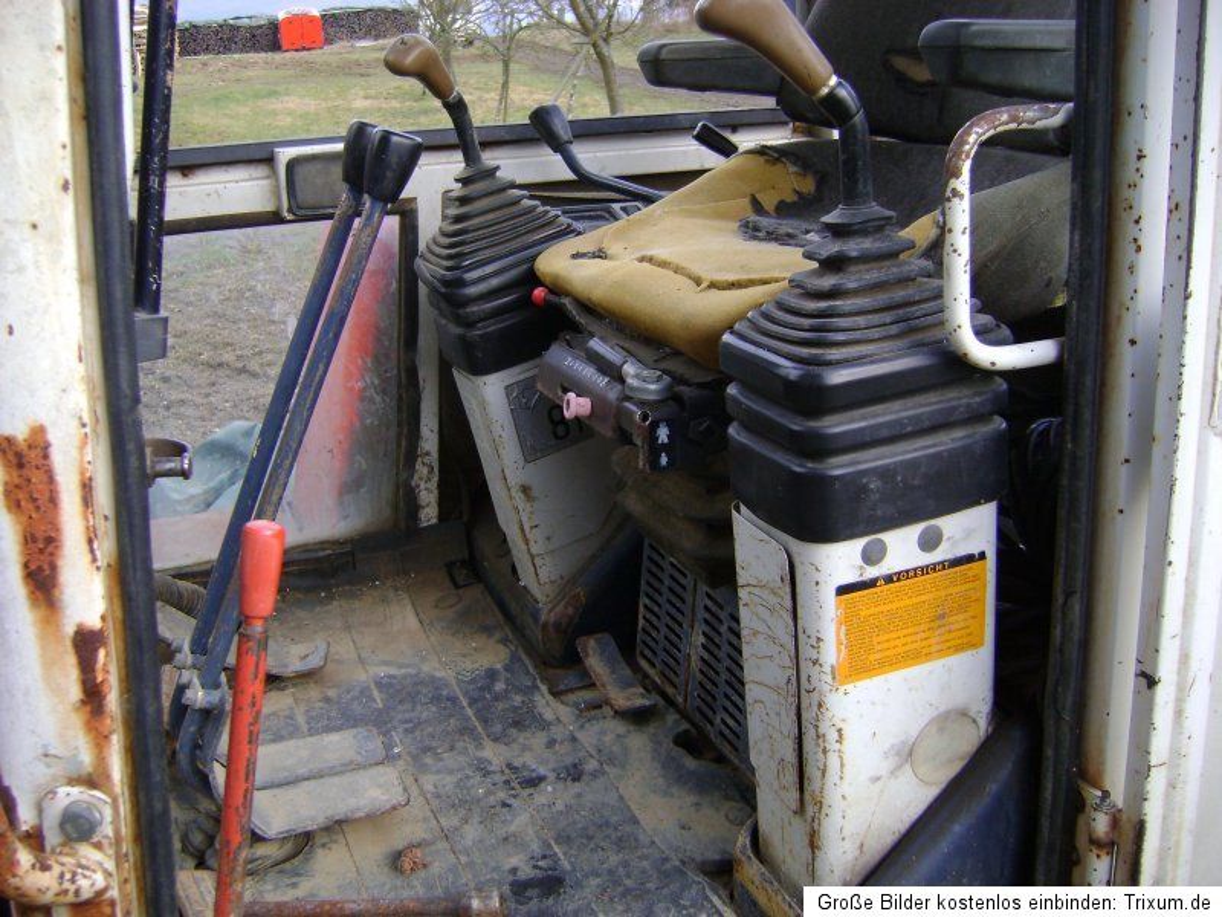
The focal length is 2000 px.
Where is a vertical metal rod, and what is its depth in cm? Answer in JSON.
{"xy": [283, 466], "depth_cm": 162.5}
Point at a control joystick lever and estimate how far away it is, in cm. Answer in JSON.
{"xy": [570, 158], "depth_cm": 233.2}
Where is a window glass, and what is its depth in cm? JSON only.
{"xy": [242, 376], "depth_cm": 227.3}
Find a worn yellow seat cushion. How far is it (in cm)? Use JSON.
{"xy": [737, 277], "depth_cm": 178.1}
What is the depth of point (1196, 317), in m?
1.488
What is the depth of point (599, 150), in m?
2.427
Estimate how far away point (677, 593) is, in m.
2.059
